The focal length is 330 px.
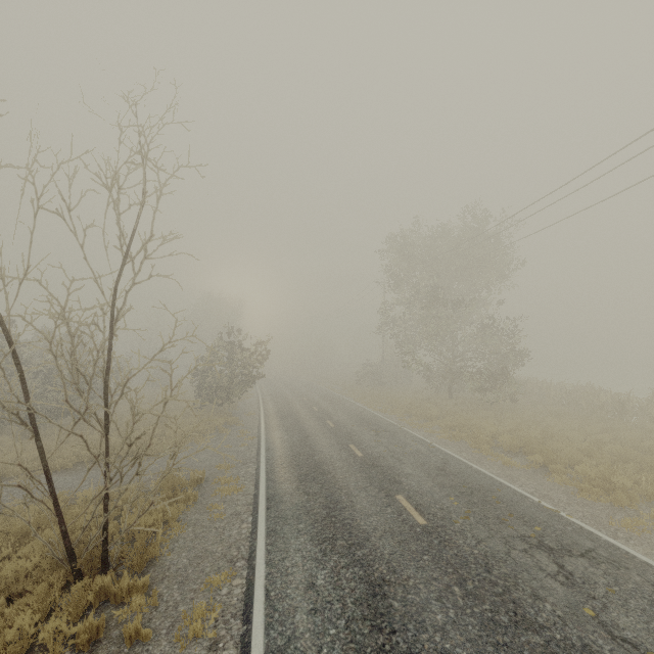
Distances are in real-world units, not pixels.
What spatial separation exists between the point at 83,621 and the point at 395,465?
8.69m

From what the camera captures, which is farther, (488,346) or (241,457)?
(488,346)

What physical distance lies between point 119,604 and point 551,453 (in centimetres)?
1279

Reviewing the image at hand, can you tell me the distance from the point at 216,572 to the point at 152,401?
85.9 ft

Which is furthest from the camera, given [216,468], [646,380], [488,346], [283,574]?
[646,380]

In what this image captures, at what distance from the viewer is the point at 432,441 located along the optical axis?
14.9 meters

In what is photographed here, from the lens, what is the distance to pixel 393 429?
54.5ft

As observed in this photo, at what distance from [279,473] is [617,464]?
38.4 ft

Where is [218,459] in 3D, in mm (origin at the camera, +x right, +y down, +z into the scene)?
(-4366, 5308, 13117)

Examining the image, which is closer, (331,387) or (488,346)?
(488,346)

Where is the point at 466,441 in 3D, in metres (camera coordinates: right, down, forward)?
(6.38, 5.25, 14.95)

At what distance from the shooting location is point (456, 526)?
23.9ft

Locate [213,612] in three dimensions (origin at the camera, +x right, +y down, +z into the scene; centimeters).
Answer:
(-184, 462, 529)

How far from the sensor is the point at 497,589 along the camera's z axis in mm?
5371

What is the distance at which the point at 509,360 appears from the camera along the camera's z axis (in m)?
22.8

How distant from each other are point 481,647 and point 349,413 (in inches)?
657

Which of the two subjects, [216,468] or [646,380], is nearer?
[216,468]

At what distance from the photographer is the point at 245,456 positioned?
528 inches

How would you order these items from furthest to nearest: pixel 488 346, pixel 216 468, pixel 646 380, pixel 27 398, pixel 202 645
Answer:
pixel 646 380 > pixel 488 346 > pixel 216 468 > pixel 27 398 > pixel 202 645

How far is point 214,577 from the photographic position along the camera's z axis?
20.1 ft

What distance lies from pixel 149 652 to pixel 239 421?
15814 millimetres
